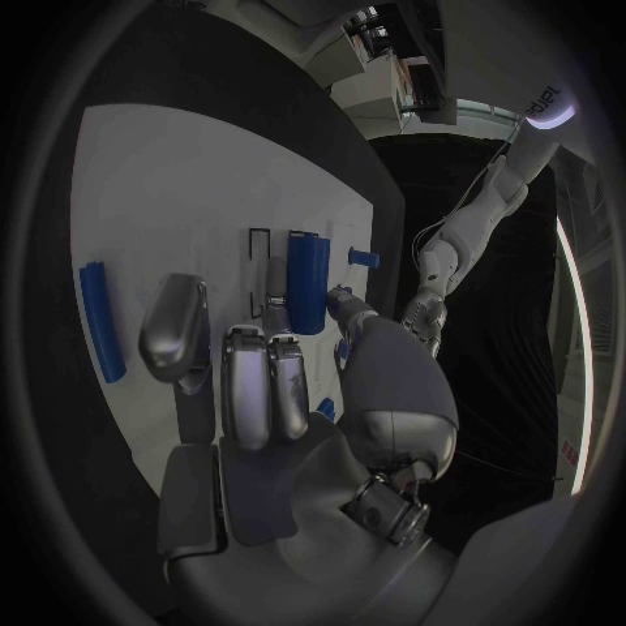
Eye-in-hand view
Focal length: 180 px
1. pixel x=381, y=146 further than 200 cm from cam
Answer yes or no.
No.
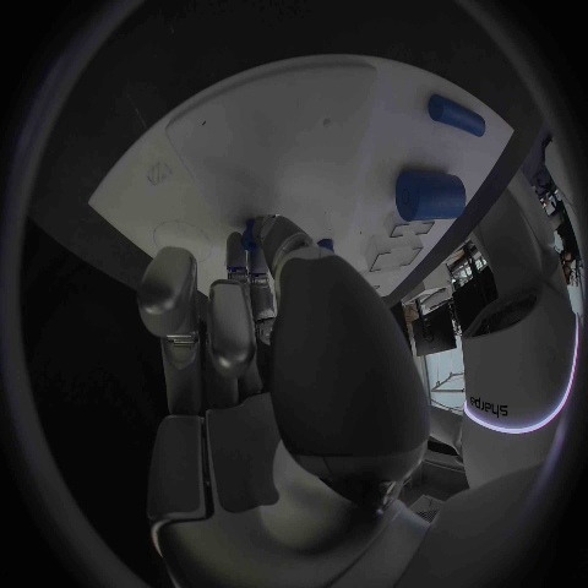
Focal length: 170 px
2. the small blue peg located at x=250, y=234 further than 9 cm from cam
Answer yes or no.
Yes.
